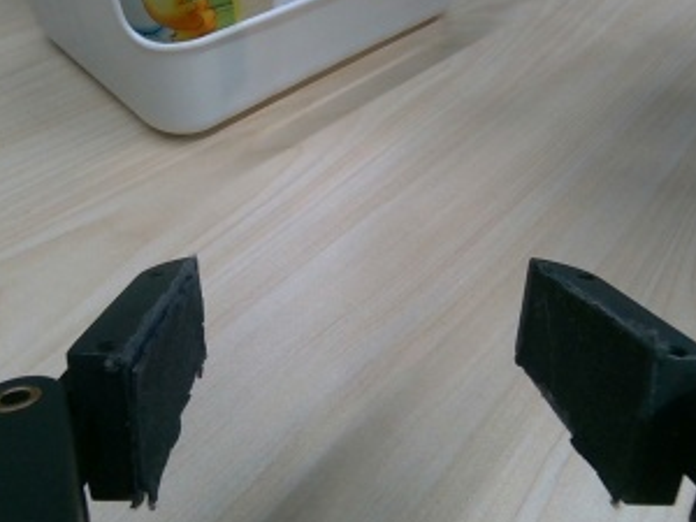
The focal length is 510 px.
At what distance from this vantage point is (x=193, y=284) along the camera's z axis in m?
0.095

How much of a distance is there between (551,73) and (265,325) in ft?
0.748

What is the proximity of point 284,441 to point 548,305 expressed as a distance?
9.5 centimetres

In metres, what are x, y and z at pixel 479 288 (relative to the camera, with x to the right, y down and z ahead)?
(0.050, 0.011, 0.198)

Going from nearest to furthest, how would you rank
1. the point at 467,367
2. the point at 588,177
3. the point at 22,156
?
the point at 467,367 < the point at 22,156 < the point at 588,177

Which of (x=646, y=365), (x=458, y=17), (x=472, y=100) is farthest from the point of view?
(x=458, y=17)

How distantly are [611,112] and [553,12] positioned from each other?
10.2 cm

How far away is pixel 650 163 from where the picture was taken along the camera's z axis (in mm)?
258

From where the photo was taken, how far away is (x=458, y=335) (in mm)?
185

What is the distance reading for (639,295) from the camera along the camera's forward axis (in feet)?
0.680

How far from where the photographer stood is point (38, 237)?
18.4cm

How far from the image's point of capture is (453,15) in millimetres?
320

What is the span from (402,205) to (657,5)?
0.284 metres

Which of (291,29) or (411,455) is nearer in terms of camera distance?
(411,455)

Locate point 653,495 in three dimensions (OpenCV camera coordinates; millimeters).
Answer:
(44, 34, 75)

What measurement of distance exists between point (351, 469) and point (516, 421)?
2.27 inches

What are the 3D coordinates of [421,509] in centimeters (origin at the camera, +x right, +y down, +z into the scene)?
(2.1, 7.3, 14.9)

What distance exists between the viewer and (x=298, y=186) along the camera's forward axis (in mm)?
217

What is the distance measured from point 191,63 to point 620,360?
0.574 feet

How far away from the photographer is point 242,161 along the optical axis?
0.222 meters

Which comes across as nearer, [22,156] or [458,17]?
[22,156]

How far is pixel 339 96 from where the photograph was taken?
0.844 feet

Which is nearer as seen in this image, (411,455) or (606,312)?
(606,312)
